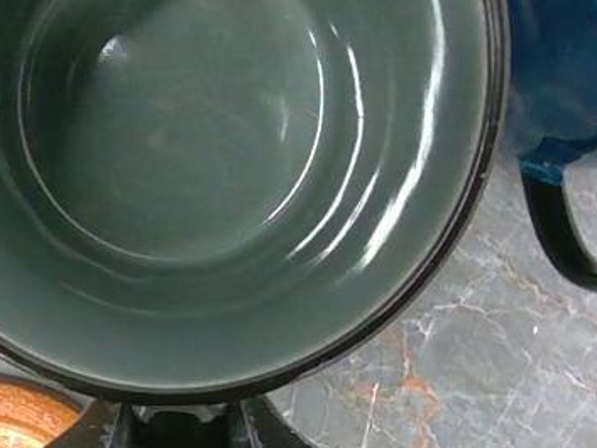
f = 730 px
What is the distance between the camera and the surface at <305, 129>? -> 0.132 metres
Quick one: the surface at <0, 306> or the surface at <257, 267>, which is farther out from the camera? -> the surface at <257, 267>
Work out how far the surface at <580, 217> is from the camera's viewpoint. -> 0.260 metres
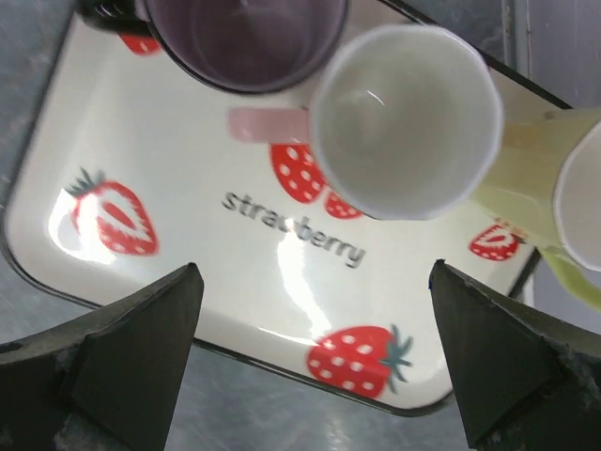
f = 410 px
What is the distance between the camera and the surface at <547, 40>? -> 0.280 metres
Quick one: the surface at <29, 345> or the surface at <189, 323>, which is farther out from the camera? -> the surface at <189, 323>
Work out how far the surface at <72, 147> is from the camera's viewpoint. -> 0.267 metres
